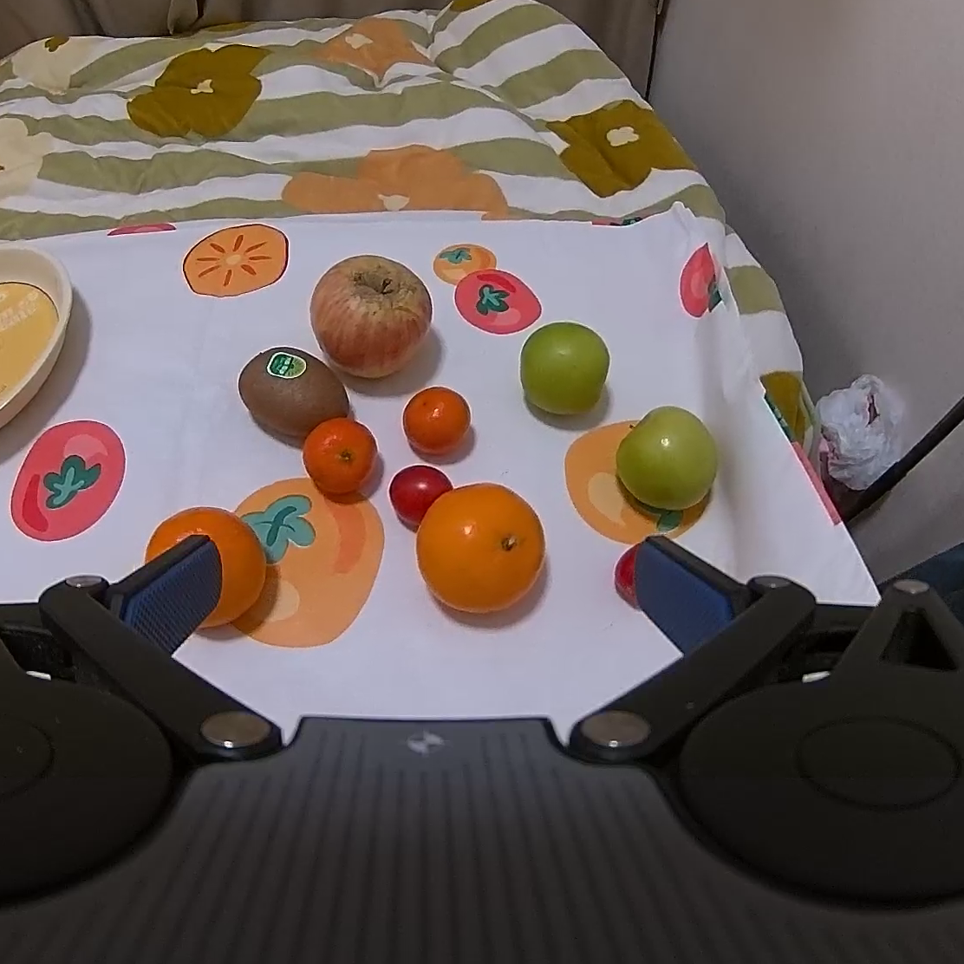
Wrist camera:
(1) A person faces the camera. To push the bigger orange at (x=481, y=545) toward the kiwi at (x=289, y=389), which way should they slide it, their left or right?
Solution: right
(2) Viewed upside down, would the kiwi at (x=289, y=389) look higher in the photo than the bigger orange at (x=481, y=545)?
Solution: no
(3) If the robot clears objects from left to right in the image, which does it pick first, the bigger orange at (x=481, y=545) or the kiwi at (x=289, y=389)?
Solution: the kiwi
